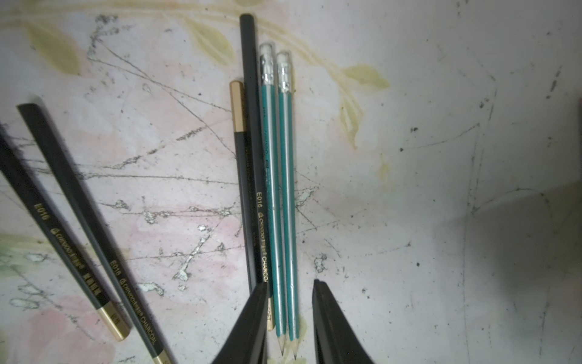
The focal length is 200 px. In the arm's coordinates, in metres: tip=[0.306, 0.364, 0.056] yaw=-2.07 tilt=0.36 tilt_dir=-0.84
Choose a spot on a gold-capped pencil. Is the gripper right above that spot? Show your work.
Gold-capped pencil: pixel (238, 151)
Spot straight below the gripper: (282, 257)
Gap right in the image ≈ -0.025 m
Gap up in the image ≈ 0.061 m
Image right, in the arm's axes = (cos(yaw), sin(yaw)) = (cos(-2.07), sin(-2.07)) = (-0.479, -0.878)
Image up, in the arm's axes = (-sin(yaw), cos(yaw)) = (0.878, -0.479)
Move = gap right · image right + gap up · image up = -0.025 · (-0.479, -0.878) + 0.061 · (0.878, -0.479) = (0.066, -0.007) m
Goal = tip + move = (0.306, 0.364) + (0.066, -0.007) = (0.372, 0.357) m
Length of the move = √(0.066² + (-0.007)²) = 0.066 m
Lined up (within 0.02 m)? 0.066 ≥ 0.02, so no
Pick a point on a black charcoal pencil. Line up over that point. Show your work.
Black charcoal pencil: pixel (251, 126)
Spot straight below the gripper: (282, 257)
Gap right in the image ≈ -0.019 m
Gap up in the image ≈ 0.074 m
Image right, in the arm's axes = (cos(yaw), sin(yaw)) = (cos(-2.07), sin(-2.07)) = (-0.479, -0.878)
Image up, in the arm's axes = (-sin(yaw), cos(yaw)) = (0.878, -0.479)
Move = gap right · image right + gap up · image up = -0.019 · (-0.479, -0.878) + 0.074 · (0.878, -0.479) = (0.074, -0.019) m
Goal = tip + move = (0.306, 0.364) + (0.074, -0.019) = (0.380, 0.345) m
Length of the move = √(0.074² + (-0.019)²) = 0.076 m
Lined up already (within 0.02 m)? 0.076 ≥ 0.02, so no
